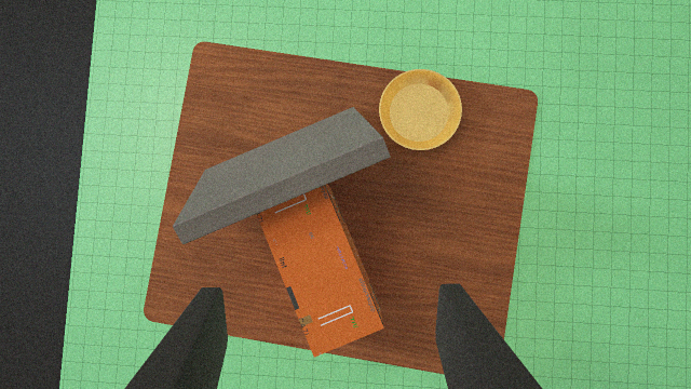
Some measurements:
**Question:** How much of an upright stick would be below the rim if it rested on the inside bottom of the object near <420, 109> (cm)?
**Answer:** ~0.9 cm

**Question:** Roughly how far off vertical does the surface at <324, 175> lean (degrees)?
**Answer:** ~66°

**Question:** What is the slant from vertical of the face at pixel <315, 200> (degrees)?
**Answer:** ~90°

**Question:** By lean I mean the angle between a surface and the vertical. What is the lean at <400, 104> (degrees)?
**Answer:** ~90°

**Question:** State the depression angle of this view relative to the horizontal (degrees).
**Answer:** ~85°

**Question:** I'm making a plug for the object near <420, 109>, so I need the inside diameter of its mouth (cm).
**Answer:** ~5.6 cm

